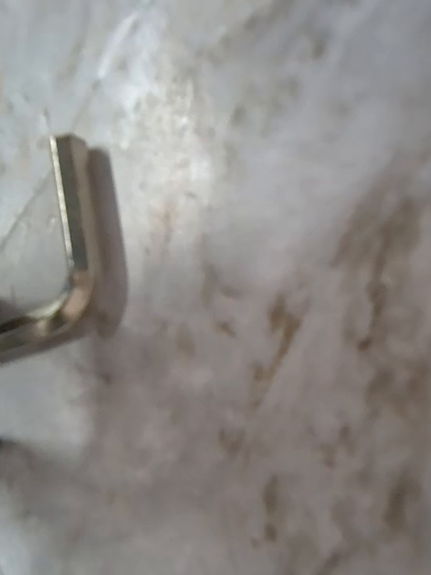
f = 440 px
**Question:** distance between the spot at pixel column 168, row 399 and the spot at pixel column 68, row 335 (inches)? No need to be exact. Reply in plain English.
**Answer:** approx 1 inch

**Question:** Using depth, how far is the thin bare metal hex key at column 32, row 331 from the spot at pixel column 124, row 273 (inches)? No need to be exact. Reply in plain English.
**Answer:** The distance is about 1 inch.

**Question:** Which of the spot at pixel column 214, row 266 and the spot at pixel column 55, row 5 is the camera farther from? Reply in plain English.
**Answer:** It's the spot at pixel column 55, row 5.

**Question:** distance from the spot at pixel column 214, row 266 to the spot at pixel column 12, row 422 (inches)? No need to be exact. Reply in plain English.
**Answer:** That's roughly 2 inches.

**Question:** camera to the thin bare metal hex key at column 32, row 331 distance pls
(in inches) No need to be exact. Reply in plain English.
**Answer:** It's 3 inches away.

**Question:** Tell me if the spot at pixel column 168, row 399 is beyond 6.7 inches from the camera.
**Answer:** no

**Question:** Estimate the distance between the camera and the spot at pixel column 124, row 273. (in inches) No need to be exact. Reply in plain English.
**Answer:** The spot at pixel column 124, row 273 sits about 3 inches away.

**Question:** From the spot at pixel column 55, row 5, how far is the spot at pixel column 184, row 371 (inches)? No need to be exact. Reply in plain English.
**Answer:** My estimate is 3 inches.

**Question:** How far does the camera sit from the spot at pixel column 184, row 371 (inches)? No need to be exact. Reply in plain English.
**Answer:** The depth is 3 inches.

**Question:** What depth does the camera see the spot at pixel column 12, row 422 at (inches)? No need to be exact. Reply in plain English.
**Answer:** Maybe 3 inches.

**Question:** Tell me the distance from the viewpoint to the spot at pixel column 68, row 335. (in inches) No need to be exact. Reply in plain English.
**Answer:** That's 3 inches.

